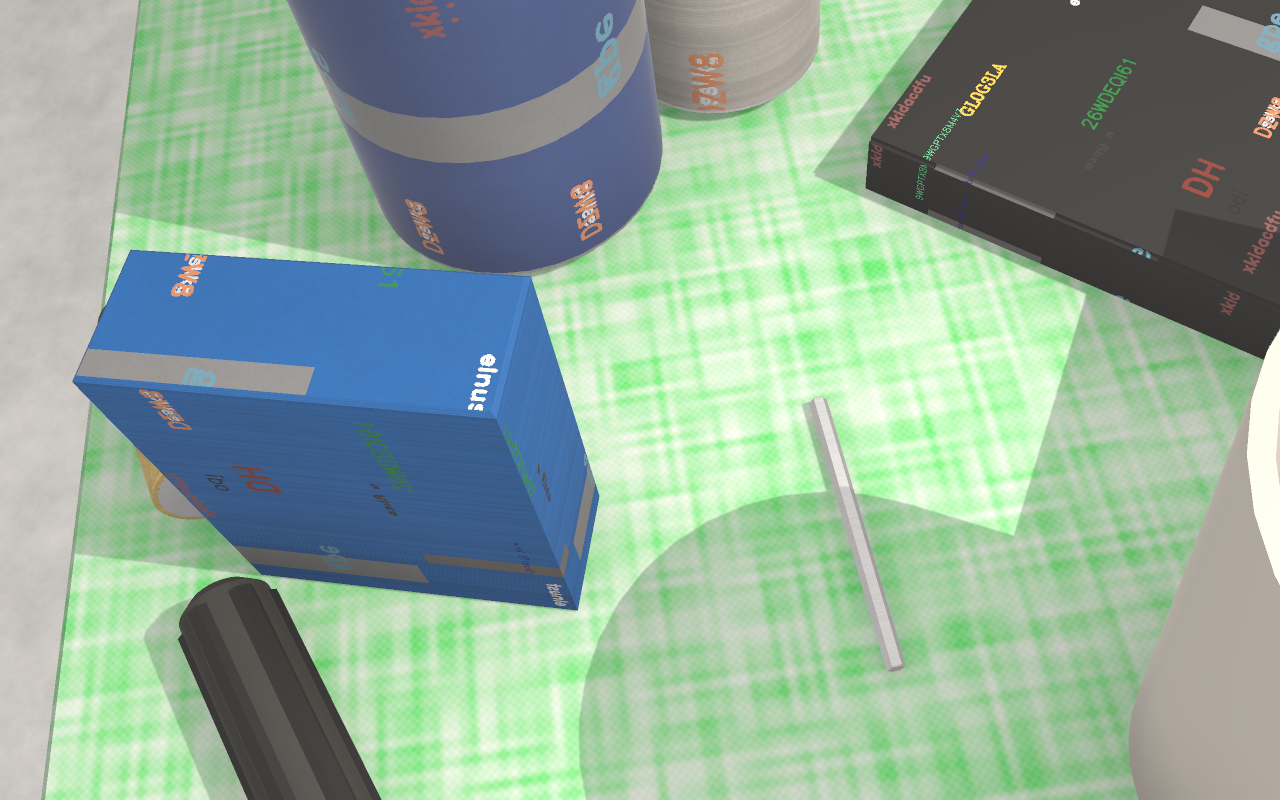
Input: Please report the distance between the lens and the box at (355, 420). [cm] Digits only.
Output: 19.2
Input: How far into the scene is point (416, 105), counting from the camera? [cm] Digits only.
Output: 24.7
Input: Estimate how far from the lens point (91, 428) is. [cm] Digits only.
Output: 29.1
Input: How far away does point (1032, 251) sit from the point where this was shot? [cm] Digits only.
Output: 28.4
